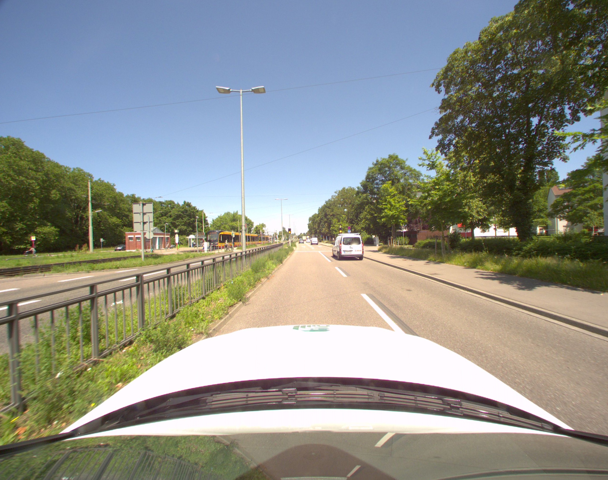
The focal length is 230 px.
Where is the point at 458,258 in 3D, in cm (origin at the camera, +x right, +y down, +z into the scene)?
(743, 96, 1126)

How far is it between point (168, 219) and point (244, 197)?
245 ft

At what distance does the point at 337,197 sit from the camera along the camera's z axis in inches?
2348

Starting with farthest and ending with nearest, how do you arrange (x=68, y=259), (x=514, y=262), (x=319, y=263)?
(x=68, y=259)
(x=319, y=263)
(x=514, y=262)

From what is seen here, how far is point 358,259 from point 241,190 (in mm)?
9449

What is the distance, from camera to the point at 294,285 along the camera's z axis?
751cm

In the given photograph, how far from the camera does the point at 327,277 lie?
29.3 ft

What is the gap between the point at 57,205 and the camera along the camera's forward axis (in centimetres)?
4847

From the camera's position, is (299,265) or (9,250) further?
(9,250)

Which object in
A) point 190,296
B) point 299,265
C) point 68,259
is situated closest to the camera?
point 190,296

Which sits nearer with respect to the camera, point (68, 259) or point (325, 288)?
point (325, 288)

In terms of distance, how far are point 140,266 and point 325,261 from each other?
12486mm

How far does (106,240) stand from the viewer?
66136 mm

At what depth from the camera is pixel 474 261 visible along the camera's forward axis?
32.0 ft

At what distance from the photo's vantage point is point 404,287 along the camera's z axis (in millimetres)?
6825

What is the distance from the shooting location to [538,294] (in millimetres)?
5283

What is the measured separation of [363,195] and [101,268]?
2893 cm

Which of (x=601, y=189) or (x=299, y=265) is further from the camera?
(x=299, y=265)

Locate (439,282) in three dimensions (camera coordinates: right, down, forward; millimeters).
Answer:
(4319, 1438, 7490)

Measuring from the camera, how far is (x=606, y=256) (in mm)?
8732

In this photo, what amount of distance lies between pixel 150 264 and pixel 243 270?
38.1ft

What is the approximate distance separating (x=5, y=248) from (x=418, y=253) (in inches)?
2861

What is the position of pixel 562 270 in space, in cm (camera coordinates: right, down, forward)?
(736, 92, 658)
